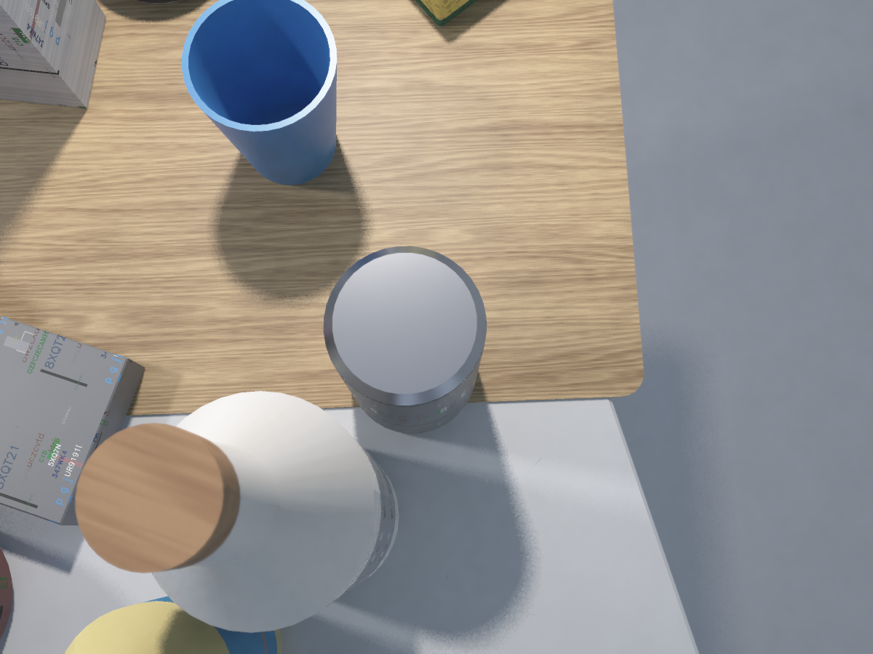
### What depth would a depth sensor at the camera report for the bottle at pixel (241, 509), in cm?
21.5 cm

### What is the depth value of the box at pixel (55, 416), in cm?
46.9 cm

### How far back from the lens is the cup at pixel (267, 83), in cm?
50.7 cm

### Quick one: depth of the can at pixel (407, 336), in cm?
38.1 cm

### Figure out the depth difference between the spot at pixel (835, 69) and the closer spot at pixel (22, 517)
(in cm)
105.9 cm

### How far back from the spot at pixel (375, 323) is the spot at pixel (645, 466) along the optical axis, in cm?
103.5 cm

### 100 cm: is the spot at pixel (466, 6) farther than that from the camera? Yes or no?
No

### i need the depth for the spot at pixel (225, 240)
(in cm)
51.7 cm

